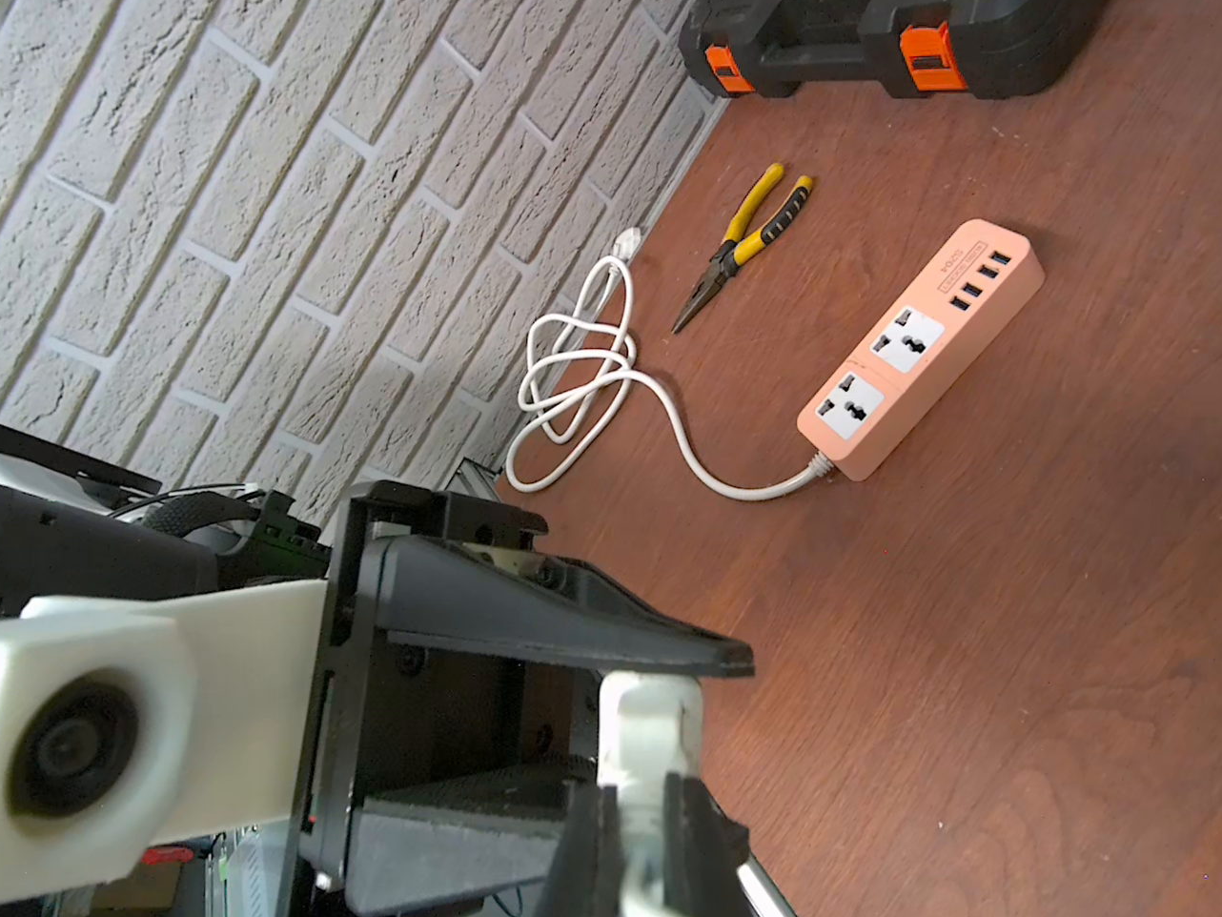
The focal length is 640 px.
From the image, the width of the peach-orange rectangular power strip is estimated at 55 millimeters.
The range from the camera to the peach-orange rectangular power strip is 378 millimeters.
